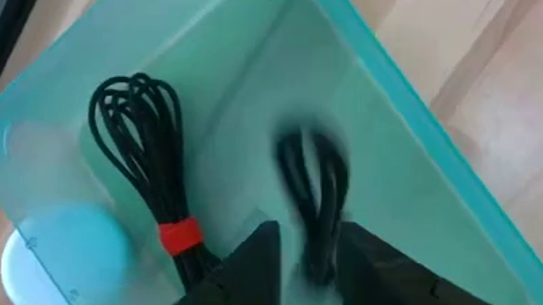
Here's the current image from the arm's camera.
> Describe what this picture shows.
A dark gripper reaches over a teal bin with a coiled black cable held by a red band and another blurry black bundle, with a light blue round object at the left and a wooden surface around it.
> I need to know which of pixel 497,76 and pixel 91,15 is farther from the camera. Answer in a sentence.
When pixel 497,76 and pixel 91,15 are compared by camera distance, the farther is pixel 91,15.
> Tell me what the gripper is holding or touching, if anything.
The gripper appears to be holding a blurry bundle of black cable between its fingers.
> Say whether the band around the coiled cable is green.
No, it's red.
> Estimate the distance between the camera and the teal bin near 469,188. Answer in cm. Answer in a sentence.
In camera coordinates, the teal bin near 469,188 has a depth of 23.4 centimeters.
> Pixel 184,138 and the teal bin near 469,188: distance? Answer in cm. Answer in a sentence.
Pixel 184,138 and the teal bin near 469,188 are 16.7 centimeters apart.
